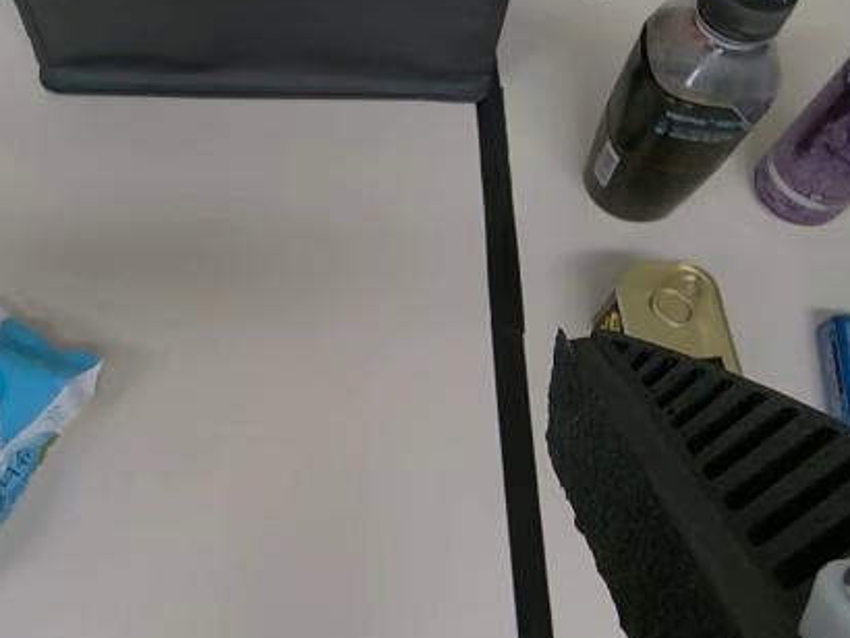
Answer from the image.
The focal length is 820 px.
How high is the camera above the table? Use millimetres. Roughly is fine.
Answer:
436 mm.
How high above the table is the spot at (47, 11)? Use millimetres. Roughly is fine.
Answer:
67 mm.
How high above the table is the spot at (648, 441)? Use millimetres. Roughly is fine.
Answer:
351 mm.
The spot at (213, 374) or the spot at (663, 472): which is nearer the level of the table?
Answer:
The spot at (213, 374).
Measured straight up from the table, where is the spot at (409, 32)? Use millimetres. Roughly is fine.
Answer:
58 mm.
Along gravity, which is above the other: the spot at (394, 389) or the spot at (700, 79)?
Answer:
The spot at (700, 79).
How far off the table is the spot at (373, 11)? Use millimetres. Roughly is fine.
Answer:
74 mm.
